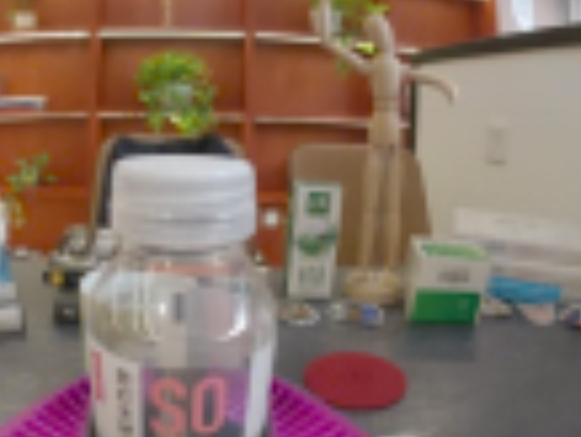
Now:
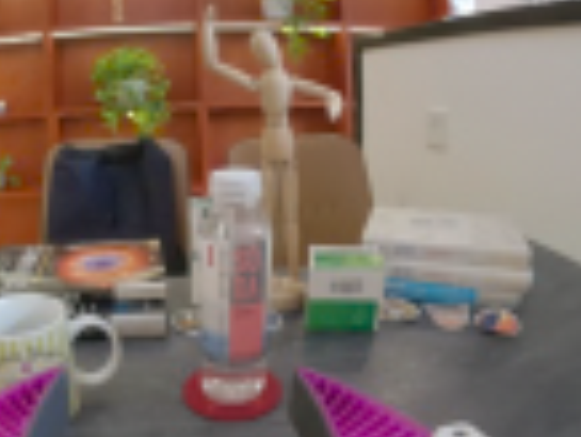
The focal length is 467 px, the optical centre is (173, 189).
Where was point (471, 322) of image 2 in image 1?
[557, 318]
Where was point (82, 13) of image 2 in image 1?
[130, 14]
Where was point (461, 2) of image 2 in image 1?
[521, 18]
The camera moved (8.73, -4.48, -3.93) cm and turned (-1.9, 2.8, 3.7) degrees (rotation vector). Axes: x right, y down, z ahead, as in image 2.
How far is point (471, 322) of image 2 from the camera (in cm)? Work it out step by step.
Same point in image 1: (557, 318)
Lens distortion: too large to triangulate
Depth ≈ 44.0 cm
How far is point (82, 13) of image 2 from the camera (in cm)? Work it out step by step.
Same point in image 1: (130, 14)
Lens distortion: too large to triangulate
Depth ≈ 241.4 cm
